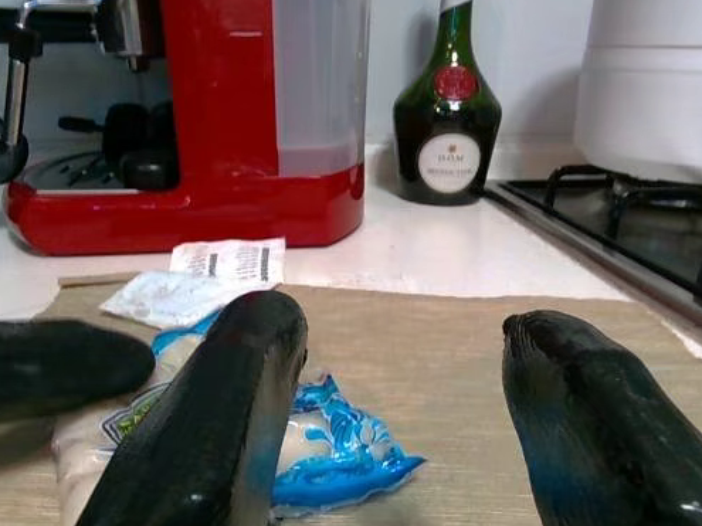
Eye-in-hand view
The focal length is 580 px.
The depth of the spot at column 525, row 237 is 44.2 centimeters.
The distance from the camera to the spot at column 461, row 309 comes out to 29.5 centimeters.
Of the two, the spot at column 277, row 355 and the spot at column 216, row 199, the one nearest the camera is the spot at column 277, row 355.
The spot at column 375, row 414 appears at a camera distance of 20.7 centimeters.
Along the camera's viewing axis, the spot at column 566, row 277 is 35.6 centimeters out.
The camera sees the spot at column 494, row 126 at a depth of 52.0 centimeters.
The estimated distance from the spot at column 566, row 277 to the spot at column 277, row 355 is 31.0 centimeters.
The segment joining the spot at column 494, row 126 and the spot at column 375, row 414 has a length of 38.0 centimeters.
